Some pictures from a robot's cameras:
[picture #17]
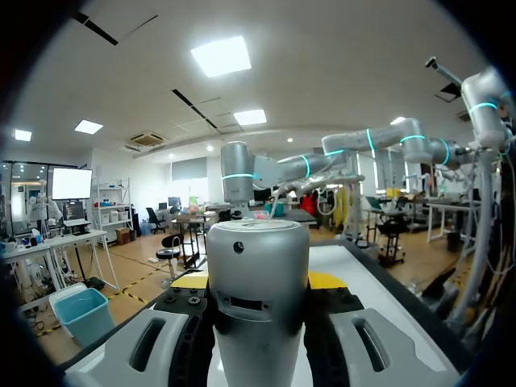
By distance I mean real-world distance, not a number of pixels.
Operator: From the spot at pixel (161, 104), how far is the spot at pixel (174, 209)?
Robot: 10.9 feet
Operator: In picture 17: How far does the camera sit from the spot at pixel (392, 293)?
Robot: 0.9 feet
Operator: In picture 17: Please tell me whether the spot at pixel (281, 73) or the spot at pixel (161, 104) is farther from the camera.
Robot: The spot at pixel (161, 104)
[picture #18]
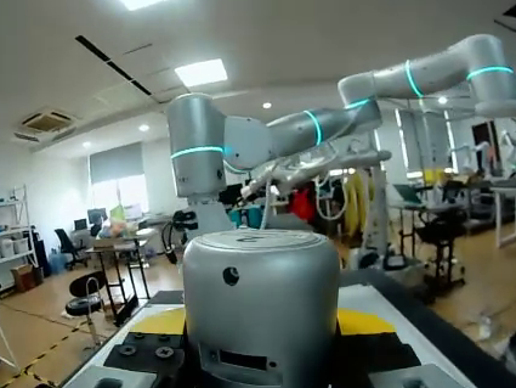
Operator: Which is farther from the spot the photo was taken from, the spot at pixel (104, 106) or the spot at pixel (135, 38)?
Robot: The spot at pixel (104, 106)
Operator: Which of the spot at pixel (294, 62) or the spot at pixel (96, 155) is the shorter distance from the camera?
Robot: The spot at pixel (294, 62)
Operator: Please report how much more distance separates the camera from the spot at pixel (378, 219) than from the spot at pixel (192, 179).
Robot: 5.5 feet
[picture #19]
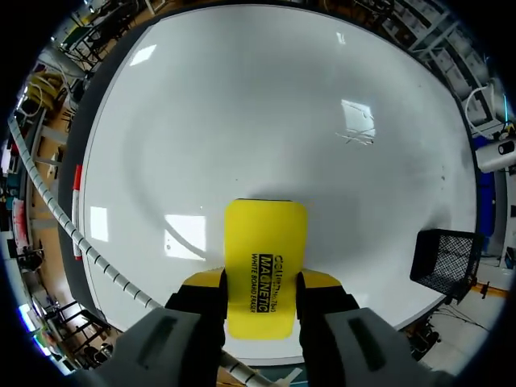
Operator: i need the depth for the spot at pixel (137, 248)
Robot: 0.4 feet
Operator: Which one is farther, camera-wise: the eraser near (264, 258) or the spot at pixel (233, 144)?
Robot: The spot at pixel (233, 144)
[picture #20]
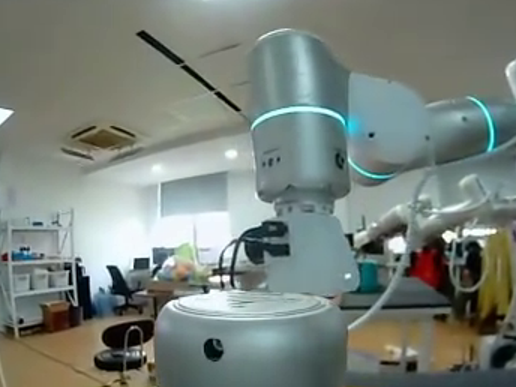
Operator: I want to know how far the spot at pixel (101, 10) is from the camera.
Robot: 5.7 feet
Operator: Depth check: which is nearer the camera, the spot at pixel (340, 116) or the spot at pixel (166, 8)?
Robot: The spot at pixel (340, 116)
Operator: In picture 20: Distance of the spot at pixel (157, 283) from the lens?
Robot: 6.6 feet
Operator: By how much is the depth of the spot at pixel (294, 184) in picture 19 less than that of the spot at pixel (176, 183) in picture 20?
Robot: 18.3 feet
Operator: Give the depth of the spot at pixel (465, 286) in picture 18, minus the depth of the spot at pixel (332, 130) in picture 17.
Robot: -7.3 feet
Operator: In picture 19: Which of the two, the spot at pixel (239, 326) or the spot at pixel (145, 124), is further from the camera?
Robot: The spot at pixel (145, 124)
